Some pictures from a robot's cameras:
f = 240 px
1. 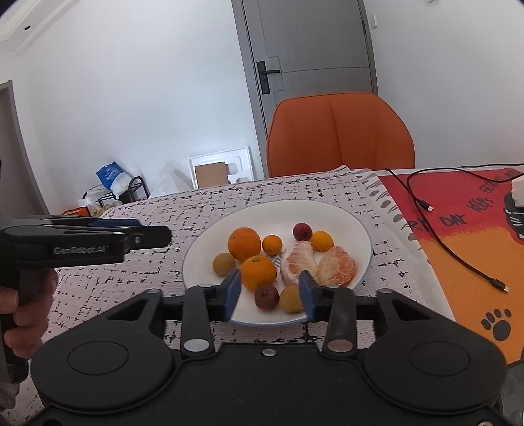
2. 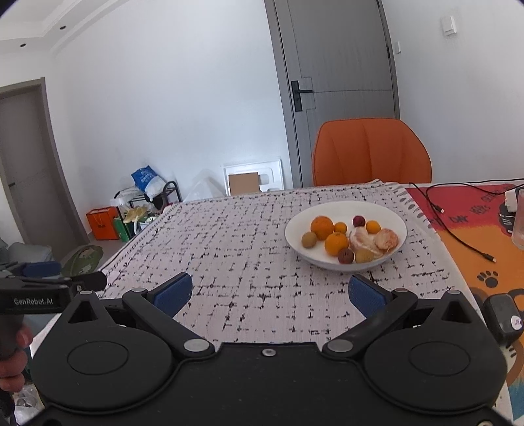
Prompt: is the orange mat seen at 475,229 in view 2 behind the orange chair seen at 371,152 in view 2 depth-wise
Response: No

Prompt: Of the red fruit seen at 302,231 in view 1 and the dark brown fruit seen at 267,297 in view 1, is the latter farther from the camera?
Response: No

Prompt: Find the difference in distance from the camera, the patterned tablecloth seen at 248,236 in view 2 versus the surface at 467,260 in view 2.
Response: The gap is 6.9 inches.

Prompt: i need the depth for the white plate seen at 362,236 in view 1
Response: Roughly 9.9 inches.

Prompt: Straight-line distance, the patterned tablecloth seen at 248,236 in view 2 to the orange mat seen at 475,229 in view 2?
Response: Looks like 18.7 inches.

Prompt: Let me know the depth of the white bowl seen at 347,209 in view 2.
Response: About 18.4 inches from the camera.

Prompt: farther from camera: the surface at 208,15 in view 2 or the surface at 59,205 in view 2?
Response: The surface at 59,205 in view 2.

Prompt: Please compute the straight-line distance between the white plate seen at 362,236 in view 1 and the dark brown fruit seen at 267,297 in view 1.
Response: 4.7 inches

